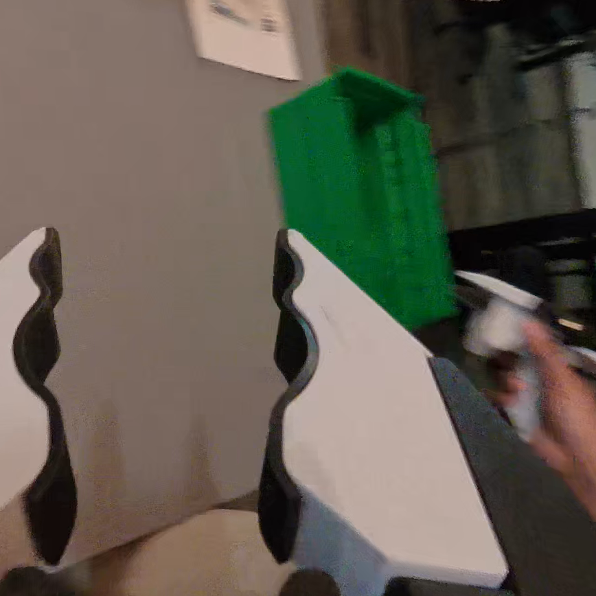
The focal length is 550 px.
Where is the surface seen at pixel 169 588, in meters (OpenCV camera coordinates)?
(-0.106, 0.232, 0.432)

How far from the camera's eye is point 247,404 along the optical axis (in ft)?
1.826

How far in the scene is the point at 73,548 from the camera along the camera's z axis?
1.214 feet

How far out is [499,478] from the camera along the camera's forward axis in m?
0.080

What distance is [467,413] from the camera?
0.090 m

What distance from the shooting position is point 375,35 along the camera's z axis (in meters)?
2.820

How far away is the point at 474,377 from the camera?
3.217 metres

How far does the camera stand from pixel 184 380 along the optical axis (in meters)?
0.483

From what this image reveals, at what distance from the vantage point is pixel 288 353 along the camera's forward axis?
0.359ft

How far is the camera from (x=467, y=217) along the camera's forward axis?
3690 mm
